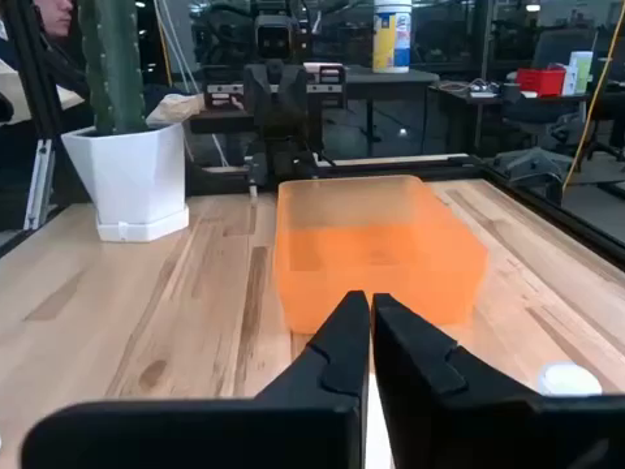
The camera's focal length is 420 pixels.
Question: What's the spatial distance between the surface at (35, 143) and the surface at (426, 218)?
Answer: 634 mm

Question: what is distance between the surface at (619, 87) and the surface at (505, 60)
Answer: 915 mm

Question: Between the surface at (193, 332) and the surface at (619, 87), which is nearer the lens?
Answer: the surface at (193, 332)

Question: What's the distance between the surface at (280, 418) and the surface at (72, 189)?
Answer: 806 mm

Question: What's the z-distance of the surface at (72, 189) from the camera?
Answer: 728 mm

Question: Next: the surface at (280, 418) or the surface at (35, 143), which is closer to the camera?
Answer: the surface at (280, 418)

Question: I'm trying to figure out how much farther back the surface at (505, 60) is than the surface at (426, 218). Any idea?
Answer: 2624 mm

